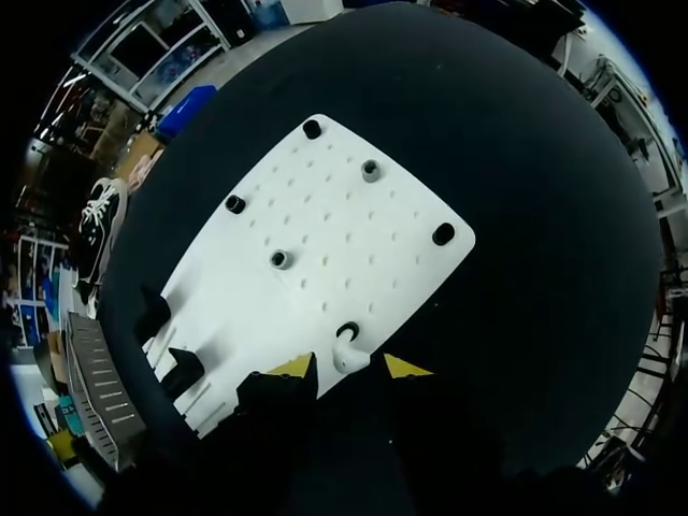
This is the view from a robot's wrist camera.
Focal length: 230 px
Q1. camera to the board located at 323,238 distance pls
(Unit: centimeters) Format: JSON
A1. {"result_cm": 14.2}

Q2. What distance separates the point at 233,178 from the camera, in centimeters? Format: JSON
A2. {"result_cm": 16.8}

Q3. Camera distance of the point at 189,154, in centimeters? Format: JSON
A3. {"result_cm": 18.7}

